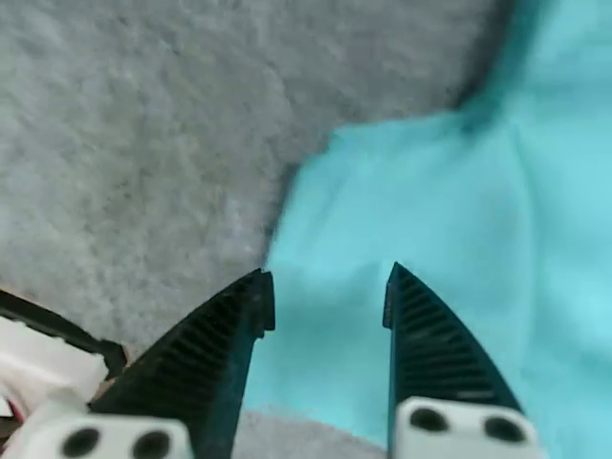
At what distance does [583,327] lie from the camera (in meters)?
0.137

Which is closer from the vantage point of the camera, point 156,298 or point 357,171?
point 357,171

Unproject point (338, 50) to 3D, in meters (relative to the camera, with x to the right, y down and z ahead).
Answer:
(0.010, -0.043, 0.108)

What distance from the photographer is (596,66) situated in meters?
0.103

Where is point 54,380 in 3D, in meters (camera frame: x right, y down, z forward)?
(-0.089, 0.056, 0.157)

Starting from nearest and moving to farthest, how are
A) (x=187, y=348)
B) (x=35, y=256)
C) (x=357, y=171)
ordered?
(x=187, y=348) → (x=357, y=171) → (x=35, y=256)

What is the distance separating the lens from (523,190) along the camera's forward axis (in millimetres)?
121

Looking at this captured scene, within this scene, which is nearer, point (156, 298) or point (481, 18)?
point (481, 18)

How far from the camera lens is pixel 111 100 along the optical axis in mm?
121

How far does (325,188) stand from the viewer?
0.128 meters

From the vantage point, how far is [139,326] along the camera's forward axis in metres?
0.164

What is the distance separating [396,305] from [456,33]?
0.220ft

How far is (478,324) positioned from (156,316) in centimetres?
11.2

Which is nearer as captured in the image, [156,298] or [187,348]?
[187,348]

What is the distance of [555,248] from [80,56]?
0.470 ft

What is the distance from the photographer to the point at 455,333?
3.91 inches

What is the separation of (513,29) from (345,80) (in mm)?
40

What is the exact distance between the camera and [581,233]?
124 mm

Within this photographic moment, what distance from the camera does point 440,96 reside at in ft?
0.364

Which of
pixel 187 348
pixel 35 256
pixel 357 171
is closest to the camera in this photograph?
pixel 187 348

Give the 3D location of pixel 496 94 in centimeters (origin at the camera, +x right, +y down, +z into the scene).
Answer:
(4.9, -3.3, 11.0)

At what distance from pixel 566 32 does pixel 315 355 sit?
125 millimetres
